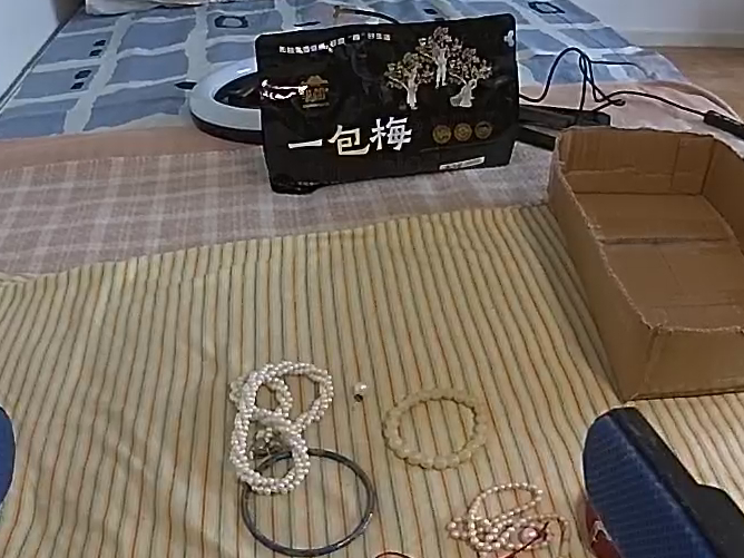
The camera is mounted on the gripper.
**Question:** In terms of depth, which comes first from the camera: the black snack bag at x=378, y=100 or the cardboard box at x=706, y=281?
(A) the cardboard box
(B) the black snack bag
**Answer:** A

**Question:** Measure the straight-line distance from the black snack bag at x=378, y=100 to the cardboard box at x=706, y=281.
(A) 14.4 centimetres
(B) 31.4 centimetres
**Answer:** B

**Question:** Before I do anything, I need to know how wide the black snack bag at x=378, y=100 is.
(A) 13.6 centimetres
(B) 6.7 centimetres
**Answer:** A

